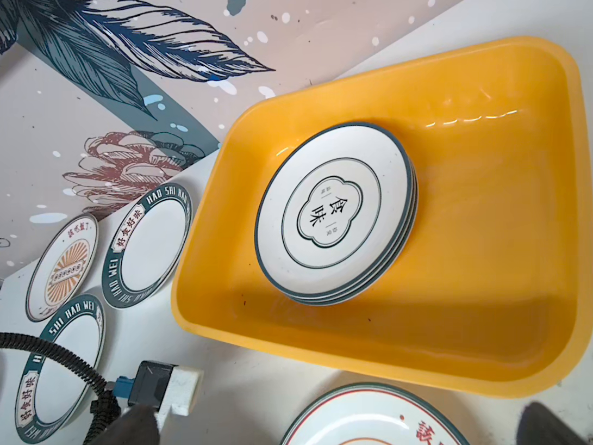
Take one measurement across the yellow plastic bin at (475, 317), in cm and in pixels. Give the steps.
Actual size ≈ 24.7 cm
Edge pixels: (371, 374), (423, 59)
Size in the image = √((423 − 371)² + (374 − 59)²) = 319 px
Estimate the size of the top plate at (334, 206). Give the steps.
Actual size ≈ 17.6 cm
Edge pixels: (267, 277), (397, 141)
Size in the image = √((397 − 267)² + (277 − 141)²) = 188 px
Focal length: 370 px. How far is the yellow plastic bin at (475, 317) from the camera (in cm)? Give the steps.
Depth = focal length × actual size ÷ size in the image = 370 × 24.7 ÷ 319 = 28.6 cm
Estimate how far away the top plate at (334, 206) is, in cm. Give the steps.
Depth = focal length × actual size ÷ size in the image = 370 × 17.6 ÷ 188 = 34.6 cm
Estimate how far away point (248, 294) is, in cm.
40.5
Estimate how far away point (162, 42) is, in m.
0.454
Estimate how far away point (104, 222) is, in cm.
64.1
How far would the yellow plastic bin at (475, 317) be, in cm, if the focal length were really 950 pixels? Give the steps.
Depth = focal length × actual size ÷ size in the image = 950 × 24.7 ÷ 319 = 73.6 cm
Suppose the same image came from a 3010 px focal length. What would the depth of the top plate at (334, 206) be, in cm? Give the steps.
Depth = focal length × actual size ÷ size in the image = 3010 × 17.6 ÷ 188 = 281.8 cm
